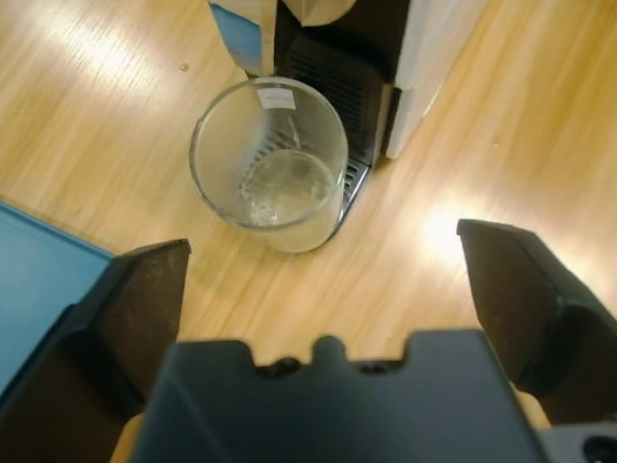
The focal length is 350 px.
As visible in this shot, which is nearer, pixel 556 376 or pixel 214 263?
pixel 556 376

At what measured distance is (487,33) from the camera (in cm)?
28.9

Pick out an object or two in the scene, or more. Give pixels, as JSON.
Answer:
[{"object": "glass", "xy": [270, 180]}]

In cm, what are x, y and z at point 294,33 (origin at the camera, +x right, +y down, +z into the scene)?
(-0.5, -7.8, 14.7)

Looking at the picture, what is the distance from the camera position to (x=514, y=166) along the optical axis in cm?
26.1

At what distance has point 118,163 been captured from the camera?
0.951 ft

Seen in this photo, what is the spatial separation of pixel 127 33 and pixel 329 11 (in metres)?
0.269

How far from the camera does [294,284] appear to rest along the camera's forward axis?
255mm

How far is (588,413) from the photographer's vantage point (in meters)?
0.065

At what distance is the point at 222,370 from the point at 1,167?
0.352 meters

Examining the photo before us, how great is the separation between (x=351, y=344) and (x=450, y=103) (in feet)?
0.653

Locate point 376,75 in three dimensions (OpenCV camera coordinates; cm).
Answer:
(2.9, -6.5, 15.3)

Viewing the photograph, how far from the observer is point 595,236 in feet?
0.799

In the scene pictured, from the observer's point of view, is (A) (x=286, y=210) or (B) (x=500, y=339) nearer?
(B) (x=500, y=339)

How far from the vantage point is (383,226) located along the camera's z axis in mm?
260

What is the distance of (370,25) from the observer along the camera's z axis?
0.134m

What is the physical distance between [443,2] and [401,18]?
0.023 metres

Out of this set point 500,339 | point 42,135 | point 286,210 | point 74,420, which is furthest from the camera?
point 42,135
